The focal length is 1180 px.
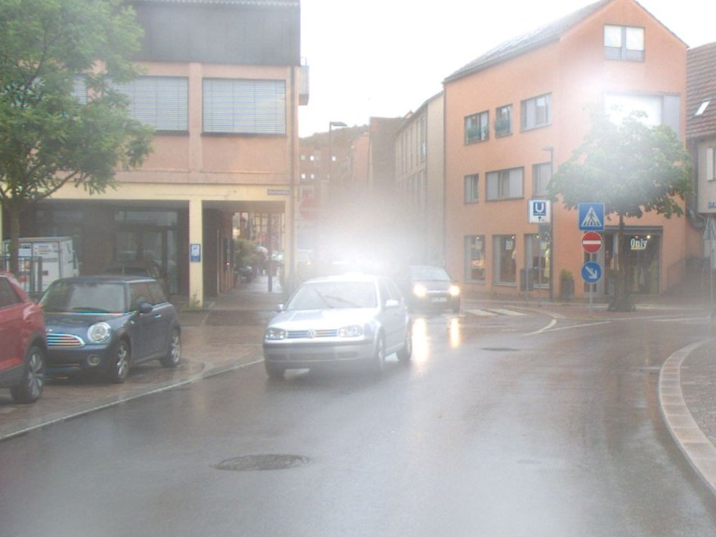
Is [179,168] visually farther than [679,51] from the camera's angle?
No

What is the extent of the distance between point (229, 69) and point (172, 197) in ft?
12.7

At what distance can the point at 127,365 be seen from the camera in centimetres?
1711

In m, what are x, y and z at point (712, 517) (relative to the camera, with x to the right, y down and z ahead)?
(2.28, 1.53, 7.42)

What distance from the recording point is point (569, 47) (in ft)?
159

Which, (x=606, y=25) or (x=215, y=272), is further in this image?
(x=606, y=25)

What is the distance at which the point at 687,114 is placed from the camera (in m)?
53.6

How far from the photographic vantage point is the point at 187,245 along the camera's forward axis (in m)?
42.9

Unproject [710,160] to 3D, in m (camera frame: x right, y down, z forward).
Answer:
(15.10, -4.45, 49.58)

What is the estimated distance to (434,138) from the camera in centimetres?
6669

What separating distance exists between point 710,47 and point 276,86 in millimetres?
29130

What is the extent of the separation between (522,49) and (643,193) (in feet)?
61.0

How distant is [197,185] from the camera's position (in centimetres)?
3494

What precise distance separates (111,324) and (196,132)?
61.0 ft

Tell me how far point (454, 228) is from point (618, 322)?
29183mm

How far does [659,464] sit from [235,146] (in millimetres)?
26504

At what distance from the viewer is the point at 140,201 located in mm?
34872

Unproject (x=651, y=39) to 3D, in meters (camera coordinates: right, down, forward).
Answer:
(12.50, -9.39, 49.61)

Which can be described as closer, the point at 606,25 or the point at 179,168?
the point at 179,168

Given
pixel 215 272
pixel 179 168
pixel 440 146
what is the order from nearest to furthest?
pixel 179 168, pixel 215 272, pixel 440 146

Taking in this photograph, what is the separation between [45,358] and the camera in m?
15.0

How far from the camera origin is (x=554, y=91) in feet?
161

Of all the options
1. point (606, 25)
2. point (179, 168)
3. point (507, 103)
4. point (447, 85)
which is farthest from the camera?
point (447, 85)
